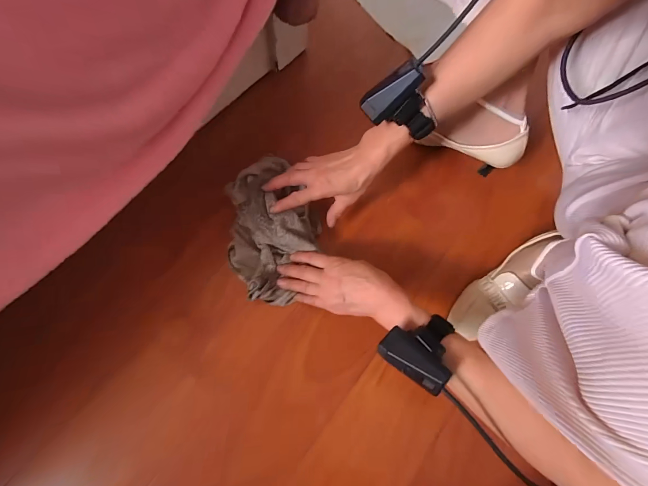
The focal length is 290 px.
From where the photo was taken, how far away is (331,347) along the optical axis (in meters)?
0.423

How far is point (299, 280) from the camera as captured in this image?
1.360ft

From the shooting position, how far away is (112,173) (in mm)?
307

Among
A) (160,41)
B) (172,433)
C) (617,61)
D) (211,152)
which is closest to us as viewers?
(160,41)

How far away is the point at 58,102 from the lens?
225mm

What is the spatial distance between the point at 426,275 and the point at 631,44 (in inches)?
13.37

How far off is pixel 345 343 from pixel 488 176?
408 mm

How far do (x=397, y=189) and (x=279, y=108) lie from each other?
27.8 cm

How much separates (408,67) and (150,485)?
0.579m

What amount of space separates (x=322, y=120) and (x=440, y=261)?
357 mm

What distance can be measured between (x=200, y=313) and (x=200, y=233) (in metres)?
0.125

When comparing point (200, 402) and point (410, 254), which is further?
point (410, 254)

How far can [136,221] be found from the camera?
0.421m

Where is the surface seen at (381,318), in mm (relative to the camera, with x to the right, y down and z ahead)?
(71, 93, 356)

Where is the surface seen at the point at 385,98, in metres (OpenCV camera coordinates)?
(0.066, -0.157, 0.312)

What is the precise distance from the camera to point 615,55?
308 mm

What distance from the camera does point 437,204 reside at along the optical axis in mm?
514

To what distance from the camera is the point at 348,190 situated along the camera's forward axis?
0.397 metres

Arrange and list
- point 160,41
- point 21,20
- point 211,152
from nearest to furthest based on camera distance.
point 21,20 < point 160,41 < point 211,152

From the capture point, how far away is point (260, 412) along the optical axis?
0.400 m

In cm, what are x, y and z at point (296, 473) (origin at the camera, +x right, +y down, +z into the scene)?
(-3.6, 29.9, 37.3)

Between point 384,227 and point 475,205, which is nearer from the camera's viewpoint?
point 384,227

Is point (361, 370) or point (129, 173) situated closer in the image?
point (129, 173)
